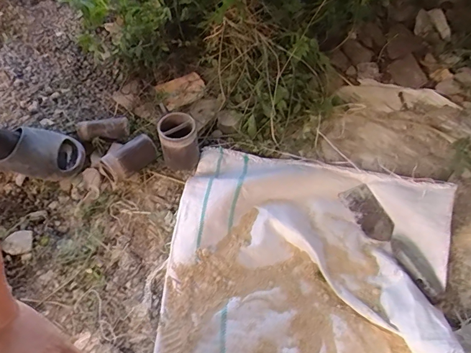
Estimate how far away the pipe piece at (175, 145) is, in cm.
81.0
